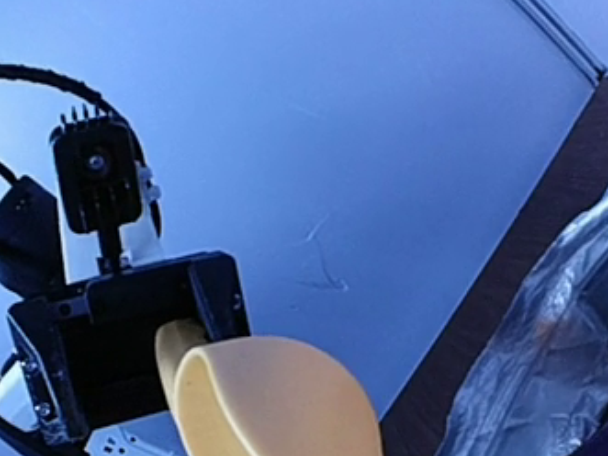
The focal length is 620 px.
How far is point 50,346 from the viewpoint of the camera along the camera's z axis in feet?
0.760

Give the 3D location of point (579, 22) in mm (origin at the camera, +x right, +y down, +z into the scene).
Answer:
(410, -317, 847)

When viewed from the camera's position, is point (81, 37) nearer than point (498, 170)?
Yes

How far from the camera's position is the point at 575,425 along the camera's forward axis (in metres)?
0.205

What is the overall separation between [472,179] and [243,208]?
0.334 meters

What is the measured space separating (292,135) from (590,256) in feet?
2.055

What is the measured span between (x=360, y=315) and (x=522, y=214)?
26.6 centimetres

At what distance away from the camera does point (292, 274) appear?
82.6 cm

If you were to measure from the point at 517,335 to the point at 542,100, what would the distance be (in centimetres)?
77.9

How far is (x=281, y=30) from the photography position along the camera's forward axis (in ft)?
2.606

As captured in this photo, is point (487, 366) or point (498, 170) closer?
point (487, 366)

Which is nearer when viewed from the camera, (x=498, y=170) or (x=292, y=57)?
(x=292, y=57)

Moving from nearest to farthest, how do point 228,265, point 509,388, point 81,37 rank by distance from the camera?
1. point 509,388
2. point 228,265
3. point 81,37

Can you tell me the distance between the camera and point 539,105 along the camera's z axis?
35.48 inches

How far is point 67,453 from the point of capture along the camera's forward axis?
0.570m

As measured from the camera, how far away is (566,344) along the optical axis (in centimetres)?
21.1

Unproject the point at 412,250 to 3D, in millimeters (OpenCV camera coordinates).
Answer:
(152, 32, 865)

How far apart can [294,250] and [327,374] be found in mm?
702

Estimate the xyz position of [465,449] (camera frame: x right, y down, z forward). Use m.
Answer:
(0.056, 0.078, 0.204)

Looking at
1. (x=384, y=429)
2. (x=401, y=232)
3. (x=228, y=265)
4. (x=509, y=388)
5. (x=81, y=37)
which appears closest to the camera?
(x=509, y=388)

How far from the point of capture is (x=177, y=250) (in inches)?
30.83

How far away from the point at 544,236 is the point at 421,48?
314mm

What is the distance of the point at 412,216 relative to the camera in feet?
2.825
